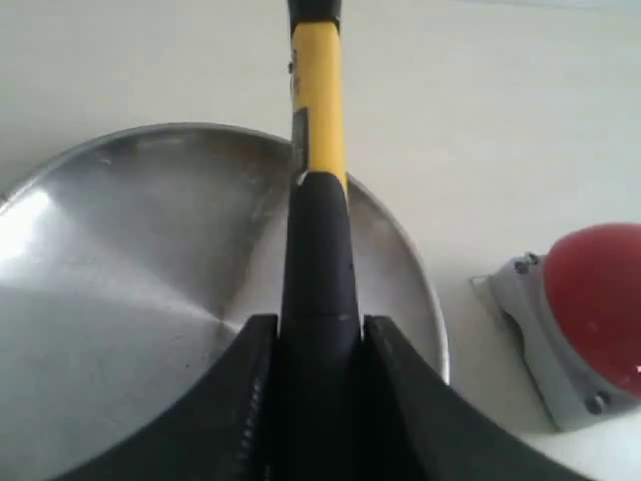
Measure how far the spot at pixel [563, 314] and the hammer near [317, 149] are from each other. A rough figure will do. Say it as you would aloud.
sixteen centimetres
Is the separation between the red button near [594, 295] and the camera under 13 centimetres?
no
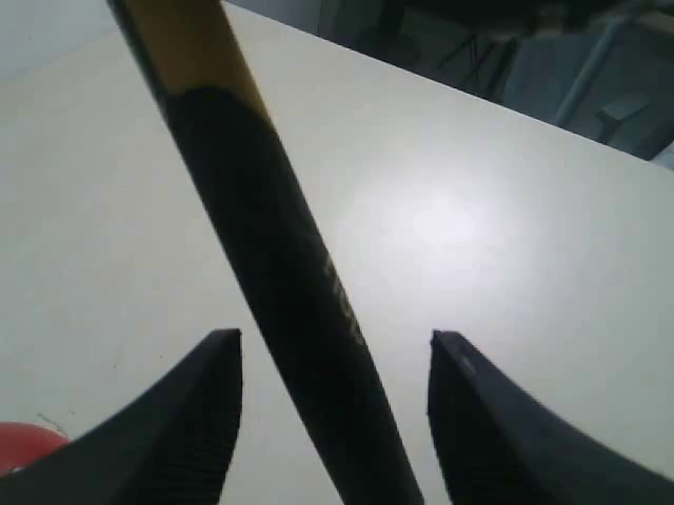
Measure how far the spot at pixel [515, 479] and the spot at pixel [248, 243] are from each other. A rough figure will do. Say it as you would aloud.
five centimetres
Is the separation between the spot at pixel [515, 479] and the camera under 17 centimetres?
yes
